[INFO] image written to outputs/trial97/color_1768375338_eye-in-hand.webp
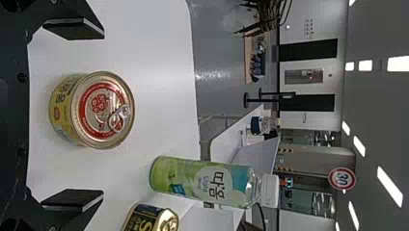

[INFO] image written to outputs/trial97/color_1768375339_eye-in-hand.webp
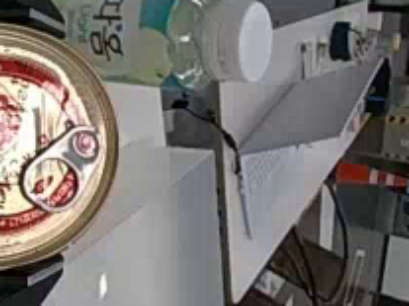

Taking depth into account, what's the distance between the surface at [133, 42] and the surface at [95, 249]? 5.4 in
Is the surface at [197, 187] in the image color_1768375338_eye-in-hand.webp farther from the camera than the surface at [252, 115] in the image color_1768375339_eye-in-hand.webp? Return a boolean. false
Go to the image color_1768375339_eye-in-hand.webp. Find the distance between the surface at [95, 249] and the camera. 11.0 in
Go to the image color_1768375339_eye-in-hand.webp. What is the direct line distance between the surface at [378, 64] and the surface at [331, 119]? 9.4 in
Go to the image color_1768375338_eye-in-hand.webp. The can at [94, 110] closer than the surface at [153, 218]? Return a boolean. true
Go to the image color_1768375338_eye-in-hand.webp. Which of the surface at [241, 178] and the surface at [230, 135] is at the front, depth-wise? the surface at [241, 178]
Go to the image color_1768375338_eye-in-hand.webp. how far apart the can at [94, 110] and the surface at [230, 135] 34.5 in
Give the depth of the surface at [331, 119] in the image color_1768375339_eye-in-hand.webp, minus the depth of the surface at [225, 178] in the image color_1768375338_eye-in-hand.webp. 20.3 in
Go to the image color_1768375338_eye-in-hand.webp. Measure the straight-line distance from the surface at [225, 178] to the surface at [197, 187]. 1.6 in
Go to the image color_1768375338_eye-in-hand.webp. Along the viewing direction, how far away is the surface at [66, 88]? 7.2 in
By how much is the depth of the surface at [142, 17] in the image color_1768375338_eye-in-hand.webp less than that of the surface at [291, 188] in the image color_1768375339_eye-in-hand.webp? 34.3 in
